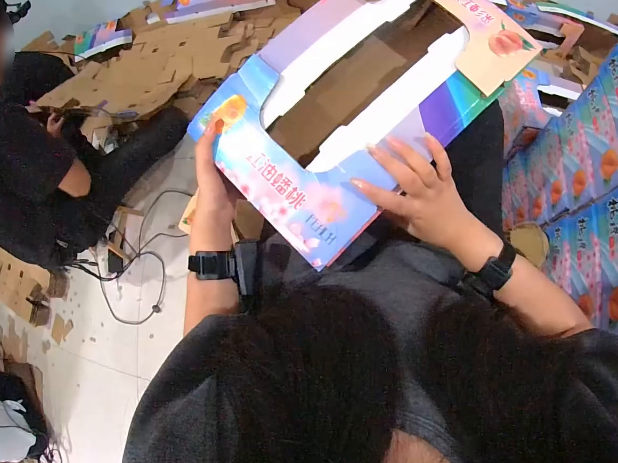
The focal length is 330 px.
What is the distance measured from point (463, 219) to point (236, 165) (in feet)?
0.896

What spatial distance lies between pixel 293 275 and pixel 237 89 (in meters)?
0.245

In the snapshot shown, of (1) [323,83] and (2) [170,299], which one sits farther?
(2) [170,299]

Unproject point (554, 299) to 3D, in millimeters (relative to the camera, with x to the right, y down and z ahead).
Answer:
(281, 80, 294)

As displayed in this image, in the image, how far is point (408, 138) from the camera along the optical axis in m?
0.327

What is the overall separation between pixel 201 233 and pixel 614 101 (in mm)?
690

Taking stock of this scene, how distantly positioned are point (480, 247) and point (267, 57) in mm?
345

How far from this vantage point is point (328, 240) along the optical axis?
0.345 m

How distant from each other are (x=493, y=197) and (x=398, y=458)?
0.397 meters

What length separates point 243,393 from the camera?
0.662ft

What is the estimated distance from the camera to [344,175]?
13.21 inches

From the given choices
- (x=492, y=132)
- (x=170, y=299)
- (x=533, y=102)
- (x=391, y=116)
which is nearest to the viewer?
(x=391, y=116)

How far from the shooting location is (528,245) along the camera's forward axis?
0.438m

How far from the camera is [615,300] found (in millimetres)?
325

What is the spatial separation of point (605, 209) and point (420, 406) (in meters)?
0.490

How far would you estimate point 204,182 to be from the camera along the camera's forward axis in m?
0.379

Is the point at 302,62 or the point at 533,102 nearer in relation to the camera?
the point at 302,62

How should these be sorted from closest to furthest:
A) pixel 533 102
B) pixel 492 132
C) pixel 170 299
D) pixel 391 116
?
pixel 391 116 → pixel 492 132 → pixel 533 102 → pixel 170 299

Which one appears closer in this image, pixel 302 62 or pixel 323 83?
pixel 302 62

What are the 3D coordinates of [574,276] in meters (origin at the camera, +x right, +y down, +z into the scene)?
(0.491, 0.086, 0.458)

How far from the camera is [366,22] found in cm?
33.3

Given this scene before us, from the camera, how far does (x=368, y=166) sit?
333 mm

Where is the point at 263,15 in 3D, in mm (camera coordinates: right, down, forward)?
(-261, -974, 1247)
